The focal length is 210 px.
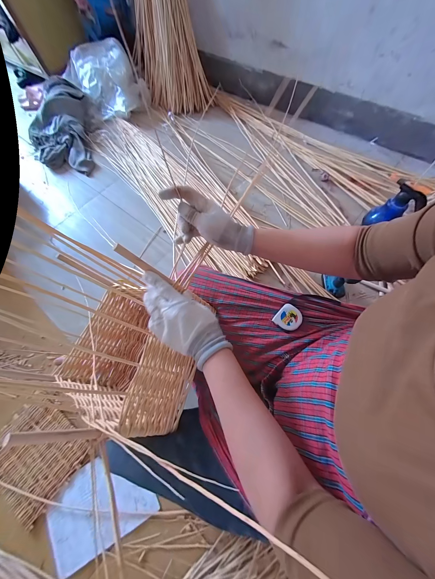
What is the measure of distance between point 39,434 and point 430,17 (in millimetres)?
1680

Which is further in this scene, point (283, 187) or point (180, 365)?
point (283, 187)

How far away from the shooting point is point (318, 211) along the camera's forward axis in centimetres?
101.5

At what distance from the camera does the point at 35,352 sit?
0.84m

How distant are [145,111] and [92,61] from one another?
0.35 m

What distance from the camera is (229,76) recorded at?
1.31 meters

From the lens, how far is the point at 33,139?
4.212ft

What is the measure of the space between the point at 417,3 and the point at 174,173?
1.13m

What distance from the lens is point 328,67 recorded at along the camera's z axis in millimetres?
1064

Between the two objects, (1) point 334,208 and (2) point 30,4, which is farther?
(2) point 30,4

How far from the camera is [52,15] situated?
4.054ft

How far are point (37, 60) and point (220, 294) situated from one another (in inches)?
81.54

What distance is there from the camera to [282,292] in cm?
48.0

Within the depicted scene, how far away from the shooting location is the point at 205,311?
36.6 centimetres

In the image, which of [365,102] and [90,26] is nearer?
[365,102]

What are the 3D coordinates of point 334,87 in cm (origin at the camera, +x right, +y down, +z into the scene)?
(59.6, -103.4, 109.0)

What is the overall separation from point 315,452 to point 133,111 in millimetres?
1803

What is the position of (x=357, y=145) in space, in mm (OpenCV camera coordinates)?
(797, -820, 1216)

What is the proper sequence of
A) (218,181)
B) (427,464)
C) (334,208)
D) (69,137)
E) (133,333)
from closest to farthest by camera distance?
(427,464) → (133,333) → (334,208) → (218,181) → (69,137)

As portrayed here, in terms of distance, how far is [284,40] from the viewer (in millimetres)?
1065

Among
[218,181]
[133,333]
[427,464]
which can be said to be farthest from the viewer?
[218,181]

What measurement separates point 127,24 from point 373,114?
1.55 metres

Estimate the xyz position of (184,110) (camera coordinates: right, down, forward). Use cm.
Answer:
(-20.5, -113.2, 134.5)
